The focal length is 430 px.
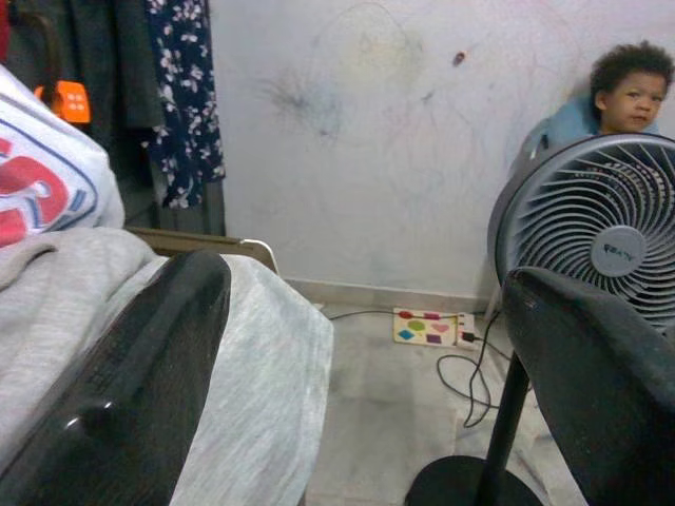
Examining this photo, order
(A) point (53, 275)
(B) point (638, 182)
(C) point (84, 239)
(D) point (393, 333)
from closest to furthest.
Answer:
(A) point (53, 275) → (C) point (84, 239) → (B) point (638, 182) → (D) point (393, 333)

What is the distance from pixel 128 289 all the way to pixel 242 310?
0.218 feet

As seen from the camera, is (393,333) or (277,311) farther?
(393,333)

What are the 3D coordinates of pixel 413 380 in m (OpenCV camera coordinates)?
(0.208, 0.354, 1.206)

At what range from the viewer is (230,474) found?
0.222 meters

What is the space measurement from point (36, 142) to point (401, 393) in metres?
1.045

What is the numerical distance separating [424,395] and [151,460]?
46.21 inches

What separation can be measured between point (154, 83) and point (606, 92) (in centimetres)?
104.7

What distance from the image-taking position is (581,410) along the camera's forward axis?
73 mm

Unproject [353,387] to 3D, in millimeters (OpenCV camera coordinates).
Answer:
(38, 363, 1169)

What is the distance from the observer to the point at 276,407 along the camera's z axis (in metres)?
0.257

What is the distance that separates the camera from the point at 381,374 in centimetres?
122.0

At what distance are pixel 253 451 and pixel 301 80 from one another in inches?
47.67

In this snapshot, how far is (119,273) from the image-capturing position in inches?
9.95

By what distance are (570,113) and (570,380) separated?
1.298m

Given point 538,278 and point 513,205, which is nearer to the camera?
point 538,278

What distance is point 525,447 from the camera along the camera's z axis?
1.028m

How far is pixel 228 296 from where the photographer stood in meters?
0.103

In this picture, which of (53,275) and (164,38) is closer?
(53,275)

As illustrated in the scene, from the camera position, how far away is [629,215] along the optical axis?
48.4 cm

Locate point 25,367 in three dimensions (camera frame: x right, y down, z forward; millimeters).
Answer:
(-122, 44, 166)

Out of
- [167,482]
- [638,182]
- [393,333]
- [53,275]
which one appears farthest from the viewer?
[393,333]

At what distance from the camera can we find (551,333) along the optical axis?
0.082 metres
